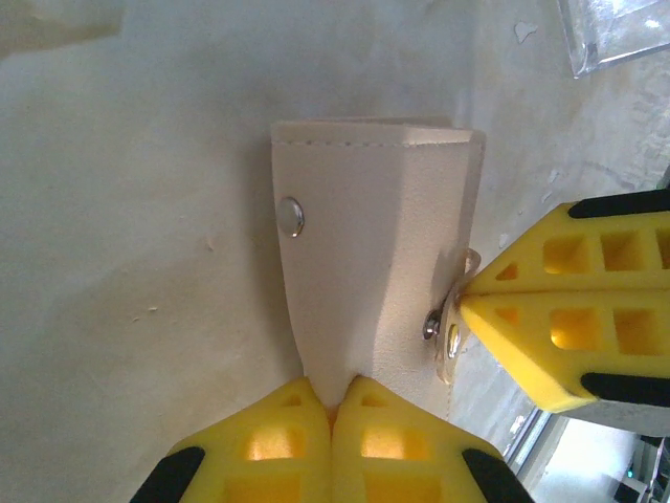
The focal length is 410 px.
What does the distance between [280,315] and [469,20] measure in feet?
0.340

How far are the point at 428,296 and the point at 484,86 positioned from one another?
77 millimetres

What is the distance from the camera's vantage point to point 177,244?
80 millimetres

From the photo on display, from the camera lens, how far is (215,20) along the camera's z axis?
0.074 metres

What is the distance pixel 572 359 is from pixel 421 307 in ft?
0.118

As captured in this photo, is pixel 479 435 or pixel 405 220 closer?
pixel 405 220

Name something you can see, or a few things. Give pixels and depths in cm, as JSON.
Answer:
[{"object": "small tan-beige folding card holder", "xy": [366, 241], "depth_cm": 8.1}]

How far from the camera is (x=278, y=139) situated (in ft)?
0.243

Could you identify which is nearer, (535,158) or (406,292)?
(406,292)

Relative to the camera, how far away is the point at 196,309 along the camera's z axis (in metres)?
0.086

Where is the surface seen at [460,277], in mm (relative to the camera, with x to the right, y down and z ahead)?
(39, 7, 123)

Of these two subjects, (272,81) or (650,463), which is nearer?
(272,81)

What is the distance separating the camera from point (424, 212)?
0.313ft

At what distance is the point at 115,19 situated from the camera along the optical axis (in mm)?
64

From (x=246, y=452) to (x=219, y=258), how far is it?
0.125 ft

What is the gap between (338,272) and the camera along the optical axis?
0.079 metres

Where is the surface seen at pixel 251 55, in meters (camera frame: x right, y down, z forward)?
(-0.015, -0.039, 0.081)

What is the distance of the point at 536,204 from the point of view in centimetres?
18.6
